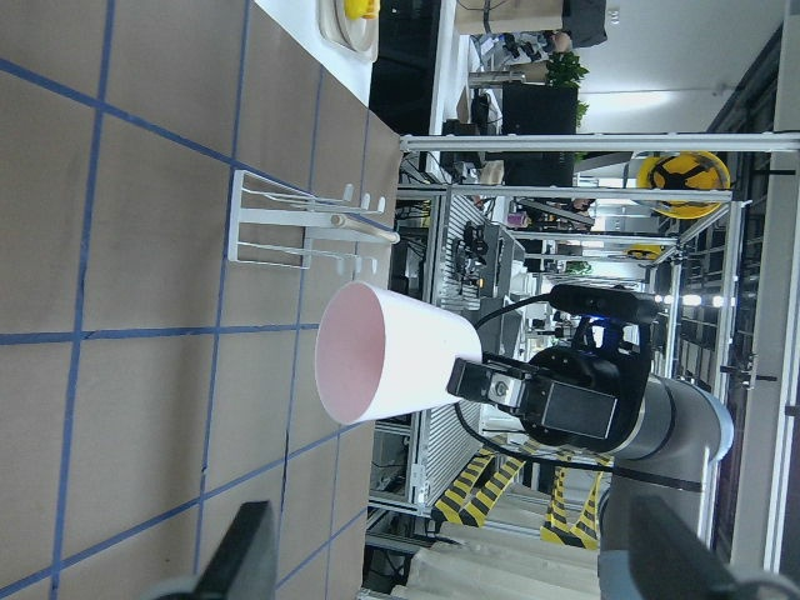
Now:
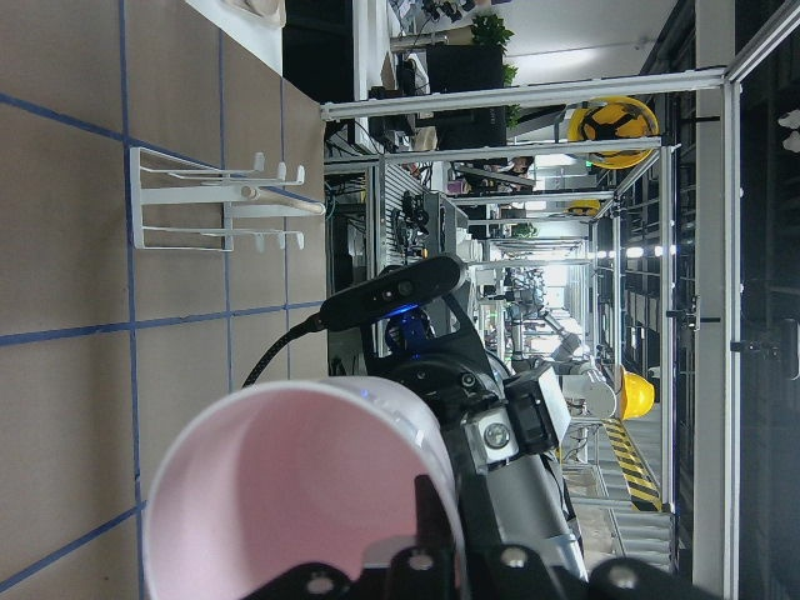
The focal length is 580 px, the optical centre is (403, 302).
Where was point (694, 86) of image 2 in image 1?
[770, 148]
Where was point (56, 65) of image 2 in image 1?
[185, 95]
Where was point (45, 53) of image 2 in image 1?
[178, 84]
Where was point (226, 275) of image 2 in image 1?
[300, 291]
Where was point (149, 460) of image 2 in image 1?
[216, 455]
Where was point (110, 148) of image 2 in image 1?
[219, 169]
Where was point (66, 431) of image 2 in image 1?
[154, 421]
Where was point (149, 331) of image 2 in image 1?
[230, 337]
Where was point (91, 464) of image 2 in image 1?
[170, 453]
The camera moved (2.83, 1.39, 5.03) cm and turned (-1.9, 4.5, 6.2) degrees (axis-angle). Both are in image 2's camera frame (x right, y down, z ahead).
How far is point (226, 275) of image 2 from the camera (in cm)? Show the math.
Match in image 1: (300, 291)
Lens distortion: small
Without the rotation = (300, 291) rotated by (1.9, -4.5, -6.2) degrees = (251, 285)
Shift in x = 251 − 226 = 25 px
Pixels from centre = 251 − 403 = -152 px
Depth = (focal length × move right − pixels from centre × move ahead) ÷ shift = (580 × 2.83 − (-152) × 5.03) ÷ 25 = (1641.4 − (-764.56)) ÷ 25 = 2405.96 ÷ 25 = 96.2 cm
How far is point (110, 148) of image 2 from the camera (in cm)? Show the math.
Match in image 1: (219, 169)
Lens distortion: small
Without the rotation = (219, 169) rotated by (1.9, -4.5, -6.2) degrees = (151, 168)
Shift in x = 151 − 110 = 41 px
Pixels from centre = 151 − 403 = -252 px
Depth = (focal length × move right − pixels from centre × move ahead) ÷ shift = (580 × 2.83 − (-252) × 5.03) ÷ 41 = (1641.4 − (-1267.56)) ÷ 41 = 2908.96 ÷ 41 = 71.0 cm
